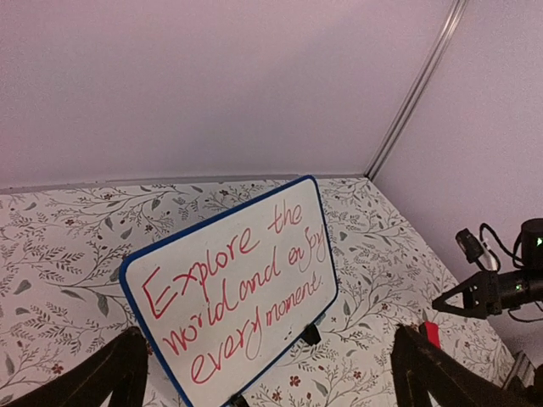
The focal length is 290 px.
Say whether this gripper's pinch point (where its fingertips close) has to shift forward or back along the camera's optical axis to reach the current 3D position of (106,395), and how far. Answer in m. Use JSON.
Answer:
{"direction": "back", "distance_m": 0.032}

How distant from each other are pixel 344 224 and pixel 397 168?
33.5 cm

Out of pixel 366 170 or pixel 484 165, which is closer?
pixel 484 165

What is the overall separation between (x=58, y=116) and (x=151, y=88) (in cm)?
17.5

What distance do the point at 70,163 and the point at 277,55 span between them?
0.447m

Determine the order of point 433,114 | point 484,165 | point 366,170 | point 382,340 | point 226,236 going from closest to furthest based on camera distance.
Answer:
1. point 226,236
2. point 382,340
3. point 484,165
4. point 433,114
5. point 366,170

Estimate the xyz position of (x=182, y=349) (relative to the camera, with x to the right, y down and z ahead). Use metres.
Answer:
(-0.084, 0.146, 0.247)

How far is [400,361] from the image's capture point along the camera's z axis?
8.4 centimetres

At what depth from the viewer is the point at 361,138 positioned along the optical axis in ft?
2.612

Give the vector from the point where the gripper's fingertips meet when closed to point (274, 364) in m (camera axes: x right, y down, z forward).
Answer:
(0.007, 0.174, 0.261)

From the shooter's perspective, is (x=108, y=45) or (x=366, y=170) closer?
(x=108, y=45)

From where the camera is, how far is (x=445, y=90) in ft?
2.197

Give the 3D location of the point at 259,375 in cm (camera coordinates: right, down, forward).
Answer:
(-1.2, 21.9, 31.6)

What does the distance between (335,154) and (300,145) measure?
0.451ft

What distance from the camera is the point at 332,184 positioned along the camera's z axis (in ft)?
2.537

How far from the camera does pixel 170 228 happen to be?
0.478 m

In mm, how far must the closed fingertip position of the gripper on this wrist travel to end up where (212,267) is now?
196

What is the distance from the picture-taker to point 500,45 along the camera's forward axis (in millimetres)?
502

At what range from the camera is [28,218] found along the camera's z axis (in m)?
0.377

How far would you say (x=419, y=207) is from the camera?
777 millimetres

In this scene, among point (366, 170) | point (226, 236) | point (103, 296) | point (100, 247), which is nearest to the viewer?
point (226, 236)

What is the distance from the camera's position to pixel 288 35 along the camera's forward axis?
19.22 inches

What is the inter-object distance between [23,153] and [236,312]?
472mm

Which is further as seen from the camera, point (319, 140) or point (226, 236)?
point (319, 140)

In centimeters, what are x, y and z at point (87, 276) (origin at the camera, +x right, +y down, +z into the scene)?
(-26.3, 11.2, 35.4)

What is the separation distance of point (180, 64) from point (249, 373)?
479 millimetres

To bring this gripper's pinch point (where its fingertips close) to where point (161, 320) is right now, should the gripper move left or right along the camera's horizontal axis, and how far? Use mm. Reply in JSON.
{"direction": "left", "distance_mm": 98}
